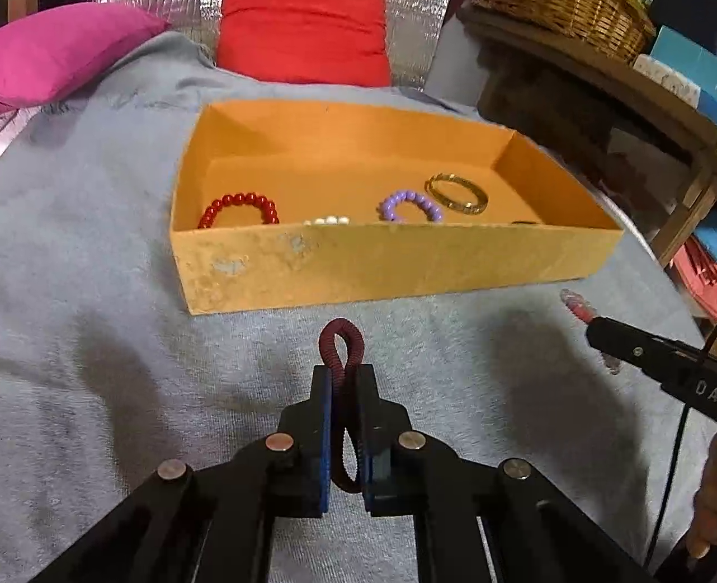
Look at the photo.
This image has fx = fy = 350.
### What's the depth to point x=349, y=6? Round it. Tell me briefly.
The image puts point x=349, y=6 at a depth of 60 centimetres.

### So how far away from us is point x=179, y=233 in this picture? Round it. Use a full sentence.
The distance from the camera to point x=179, y=233 comes out to 14 centimetres.

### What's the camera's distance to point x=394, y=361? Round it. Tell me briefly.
The depth of point x=394, y=361 is 19 centimetres.

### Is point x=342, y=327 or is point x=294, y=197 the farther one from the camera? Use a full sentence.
Looking at point x=342, y=327 and point x=294, y=197, the one further back is point x=294, y=197.

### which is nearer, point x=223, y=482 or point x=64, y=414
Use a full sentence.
Looking at point x=223, y=482 and point x=64, y=414, the camera sits closer to point x=223, y=482.

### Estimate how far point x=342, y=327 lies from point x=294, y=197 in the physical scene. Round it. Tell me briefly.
Point x=294, y=197 and point x=342, y=327 are 18 centimetres apart.

